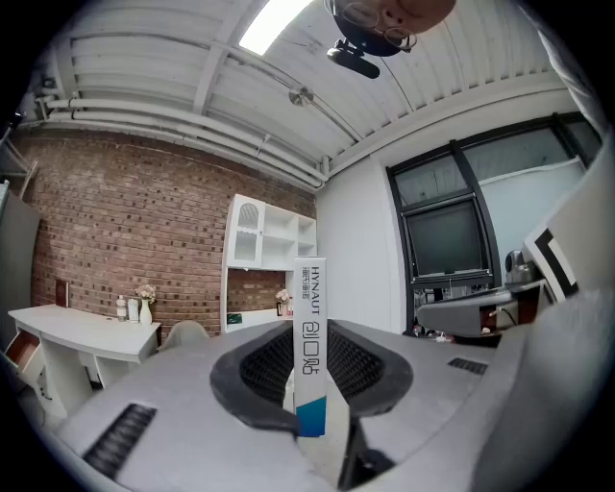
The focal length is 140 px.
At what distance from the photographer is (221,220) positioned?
1395 mm

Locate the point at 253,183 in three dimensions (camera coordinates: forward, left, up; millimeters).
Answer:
(1715, 690, 798)

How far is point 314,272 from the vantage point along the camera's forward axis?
0.096 meters

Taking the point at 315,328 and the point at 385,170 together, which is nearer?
the point at 315,328

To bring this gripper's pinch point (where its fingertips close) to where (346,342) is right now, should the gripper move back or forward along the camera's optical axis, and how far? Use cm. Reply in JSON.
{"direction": "back", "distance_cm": 3.5}

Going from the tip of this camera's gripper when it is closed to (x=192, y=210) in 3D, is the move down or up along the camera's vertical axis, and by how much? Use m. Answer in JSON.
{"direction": "up", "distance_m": 0.395}

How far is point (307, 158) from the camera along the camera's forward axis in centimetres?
207.2

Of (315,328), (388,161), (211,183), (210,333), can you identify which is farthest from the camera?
(388,161)

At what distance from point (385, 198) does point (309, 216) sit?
1162mm

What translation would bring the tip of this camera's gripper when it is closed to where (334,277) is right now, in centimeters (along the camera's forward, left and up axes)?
(174.6, -35.9, -37.1)

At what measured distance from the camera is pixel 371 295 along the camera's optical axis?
1442mm

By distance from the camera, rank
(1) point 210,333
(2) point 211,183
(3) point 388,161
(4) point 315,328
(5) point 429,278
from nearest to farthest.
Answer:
(4) point 315,328 → (1) point 210,333 → (5) point 429,278 → (2) point 211,183 → (3) point 388,161

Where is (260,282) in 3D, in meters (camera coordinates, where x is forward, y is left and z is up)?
(1.575, 0.523, -0.422)

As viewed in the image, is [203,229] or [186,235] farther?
[203,229]

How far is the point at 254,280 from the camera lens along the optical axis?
1527 mm

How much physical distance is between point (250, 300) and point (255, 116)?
7.011 ft

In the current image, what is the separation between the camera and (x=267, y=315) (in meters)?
1.453

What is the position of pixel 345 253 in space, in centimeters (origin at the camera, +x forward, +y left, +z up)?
(180.2, -49.0, -10.5)

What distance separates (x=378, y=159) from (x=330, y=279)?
67.04 inches

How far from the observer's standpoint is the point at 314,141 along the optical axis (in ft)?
5.807

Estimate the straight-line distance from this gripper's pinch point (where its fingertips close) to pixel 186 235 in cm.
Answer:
155.2

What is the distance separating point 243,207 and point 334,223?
1243 millimetres

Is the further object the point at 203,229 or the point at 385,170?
the point at 385,170

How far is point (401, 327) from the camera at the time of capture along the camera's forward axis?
1164 millimetres

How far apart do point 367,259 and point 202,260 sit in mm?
1724

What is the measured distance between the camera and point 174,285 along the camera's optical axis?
3.290 ft

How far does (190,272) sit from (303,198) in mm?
1824
